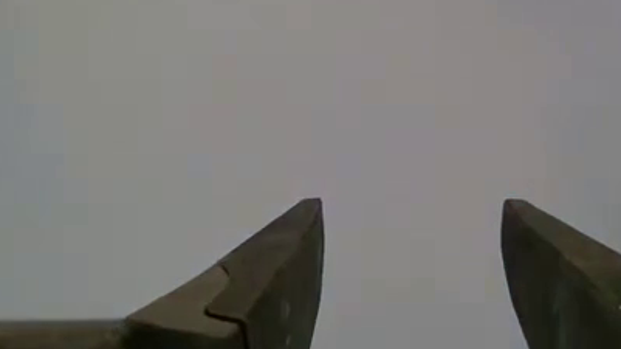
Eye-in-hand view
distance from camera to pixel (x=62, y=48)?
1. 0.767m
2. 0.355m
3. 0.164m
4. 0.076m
2.

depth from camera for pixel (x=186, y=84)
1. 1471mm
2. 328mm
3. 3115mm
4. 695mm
2.

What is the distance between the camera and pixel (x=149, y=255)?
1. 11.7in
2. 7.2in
1.

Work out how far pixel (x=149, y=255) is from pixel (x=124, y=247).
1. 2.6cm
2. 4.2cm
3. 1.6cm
3.

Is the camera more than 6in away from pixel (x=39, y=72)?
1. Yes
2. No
1.

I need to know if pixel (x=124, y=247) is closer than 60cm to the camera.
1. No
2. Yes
2.

